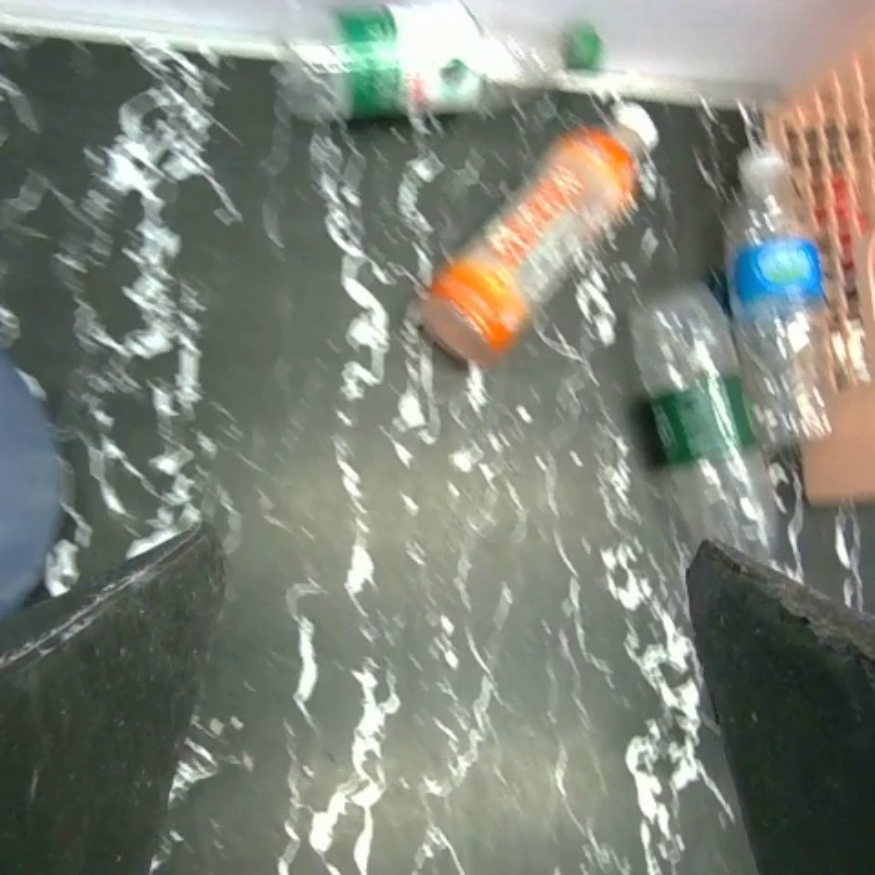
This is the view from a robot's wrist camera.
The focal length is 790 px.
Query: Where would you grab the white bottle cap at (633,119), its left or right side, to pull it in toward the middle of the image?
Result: left
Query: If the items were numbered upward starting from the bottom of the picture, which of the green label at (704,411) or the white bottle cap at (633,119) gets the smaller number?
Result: the green label
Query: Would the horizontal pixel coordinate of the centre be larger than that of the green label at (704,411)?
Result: no
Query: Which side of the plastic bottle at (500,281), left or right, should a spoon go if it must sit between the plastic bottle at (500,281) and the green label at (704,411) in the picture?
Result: right
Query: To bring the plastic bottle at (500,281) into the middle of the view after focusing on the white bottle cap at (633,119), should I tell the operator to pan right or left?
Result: left
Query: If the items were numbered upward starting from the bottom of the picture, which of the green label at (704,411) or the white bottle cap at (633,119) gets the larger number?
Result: the white bottle cap
